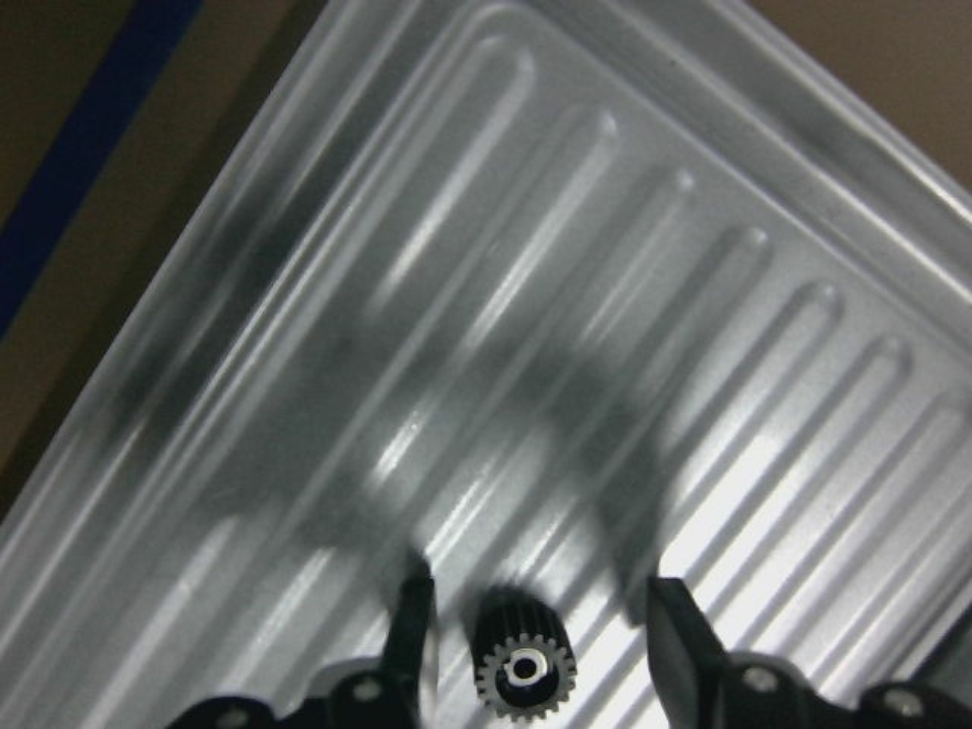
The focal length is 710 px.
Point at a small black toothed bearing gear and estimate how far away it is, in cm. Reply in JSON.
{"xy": [524, 661], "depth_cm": 14.9}
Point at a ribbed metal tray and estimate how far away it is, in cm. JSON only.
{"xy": [552, 296], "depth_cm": 14.2}
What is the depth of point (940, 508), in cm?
15.7
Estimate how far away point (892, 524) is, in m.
0.16
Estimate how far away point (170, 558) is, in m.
0.15
